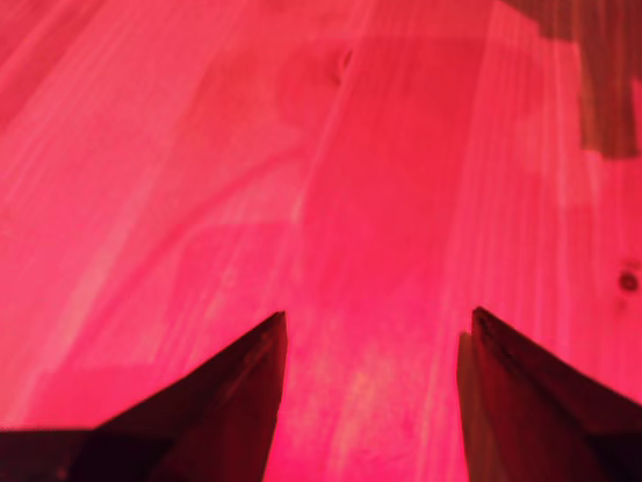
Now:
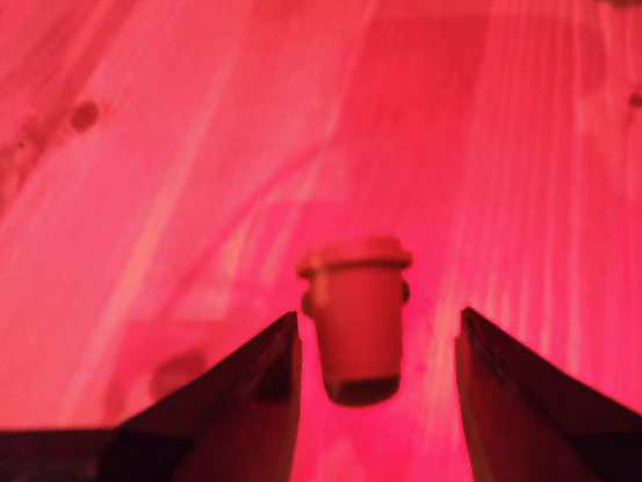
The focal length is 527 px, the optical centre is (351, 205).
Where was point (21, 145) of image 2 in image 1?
out of view
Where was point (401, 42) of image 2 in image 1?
[362, 176]
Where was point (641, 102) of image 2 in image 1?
[633, 285]
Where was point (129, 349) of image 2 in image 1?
out of view
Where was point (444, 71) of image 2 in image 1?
[410, 220]
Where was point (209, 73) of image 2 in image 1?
[122, 195]
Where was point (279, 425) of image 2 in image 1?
on the gripper
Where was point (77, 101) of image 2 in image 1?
out of view
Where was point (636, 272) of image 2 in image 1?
out of view
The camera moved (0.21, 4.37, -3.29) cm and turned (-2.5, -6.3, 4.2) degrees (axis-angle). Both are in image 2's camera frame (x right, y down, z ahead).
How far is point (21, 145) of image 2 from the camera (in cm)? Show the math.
In image 1: out of view, so can't triangulate
Depth by eye ≈ 18.8 cm
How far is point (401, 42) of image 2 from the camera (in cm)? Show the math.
In image 1: (362, 176)
Lens distortion: small
With the camera's turn undone = (362, 176) rotated by (2.5, 6.3, -4.2) degrees = (417, 150)
Parallax in y = 150 − 42 = 108 px
Pixels from centre = 150 − 205 = -55 px
Depth = (focal length × move down − pixels from centre × move ahead) / parallax = (527 × 4.37 − (-55) × (-3.29)) / 108 = (2302.99 − 180.95) / 108 = 2122.04 / 108 = 19.6 cm
